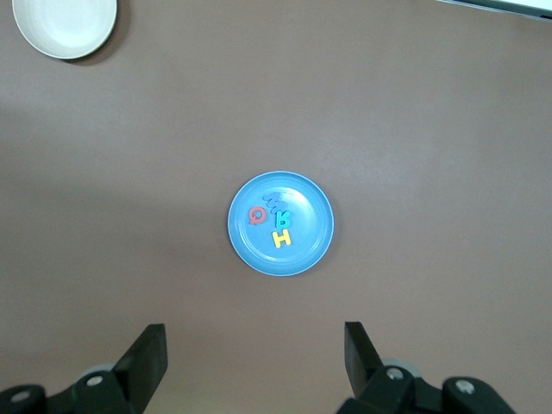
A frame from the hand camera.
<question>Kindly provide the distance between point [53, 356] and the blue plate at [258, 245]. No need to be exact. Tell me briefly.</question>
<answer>It comes to 50 cm.</answer>
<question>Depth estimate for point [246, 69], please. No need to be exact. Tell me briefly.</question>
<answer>Point [246, 69] sits about 63 cm away.</answer>
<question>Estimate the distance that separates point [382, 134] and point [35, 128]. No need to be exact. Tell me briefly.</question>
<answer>I'd say 68 cm.</answer>
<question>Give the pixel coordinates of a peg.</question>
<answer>I don't see the peg anywhere in the frame.</answer>
